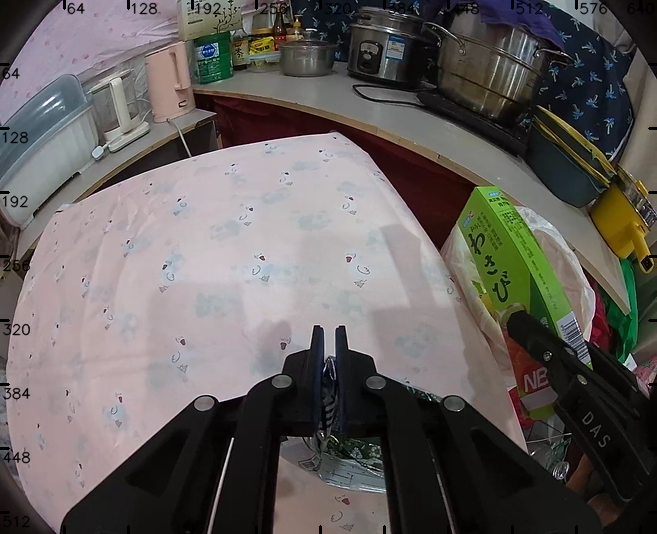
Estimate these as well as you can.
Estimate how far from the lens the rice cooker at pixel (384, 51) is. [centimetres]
Its depth is about 50.1 cm.

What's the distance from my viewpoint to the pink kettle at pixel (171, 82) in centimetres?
Approximately 47.0 cm.

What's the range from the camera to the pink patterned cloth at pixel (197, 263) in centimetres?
It's about 23.7 cm away.

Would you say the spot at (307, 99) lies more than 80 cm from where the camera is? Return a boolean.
False

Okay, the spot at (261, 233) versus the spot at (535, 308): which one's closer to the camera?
The nearer one is the spot at (535, 308).

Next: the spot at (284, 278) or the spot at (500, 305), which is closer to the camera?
The spot at (500, 305) is closest.

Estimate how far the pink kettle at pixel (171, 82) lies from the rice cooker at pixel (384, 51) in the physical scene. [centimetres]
I get 61.1 cm.

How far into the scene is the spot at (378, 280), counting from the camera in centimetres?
Depth: 23.6 cm.

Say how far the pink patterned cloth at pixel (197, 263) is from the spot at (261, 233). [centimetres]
That's roughly 7.6 cm.

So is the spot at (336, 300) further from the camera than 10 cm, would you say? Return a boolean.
True

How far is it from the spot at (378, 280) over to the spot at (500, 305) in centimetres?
11.8 cm

